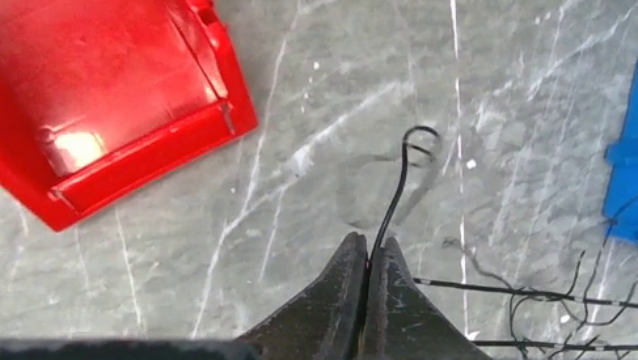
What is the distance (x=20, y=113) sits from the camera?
13.00 inches

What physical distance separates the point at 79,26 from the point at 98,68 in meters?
0.025

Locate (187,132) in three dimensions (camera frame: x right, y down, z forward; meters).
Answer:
(-0.067, -0.025, 0.310)

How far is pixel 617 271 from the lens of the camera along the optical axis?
421mm

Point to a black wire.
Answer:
(404, 165)

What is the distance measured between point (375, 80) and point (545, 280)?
0.645ft

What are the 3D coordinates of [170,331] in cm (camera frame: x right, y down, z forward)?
(-8.6, 9.1, 35.1)

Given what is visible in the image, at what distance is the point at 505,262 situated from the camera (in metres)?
0.399

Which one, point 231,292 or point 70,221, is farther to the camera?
point 231,292

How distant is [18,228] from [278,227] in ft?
0.466

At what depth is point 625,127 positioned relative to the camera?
1.366ft

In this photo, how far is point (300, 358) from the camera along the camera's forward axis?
0.241 ft

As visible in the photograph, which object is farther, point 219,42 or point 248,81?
point 248,81

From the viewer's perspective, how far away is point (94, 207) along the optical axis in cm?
31.2

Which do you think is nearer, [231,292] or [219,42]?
[219,42]

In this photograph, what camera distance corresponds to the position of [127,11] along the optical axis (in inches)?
13.52

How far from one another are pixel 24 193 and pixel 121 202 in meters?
0.069

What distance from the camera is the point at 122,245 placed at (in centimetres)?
34.5
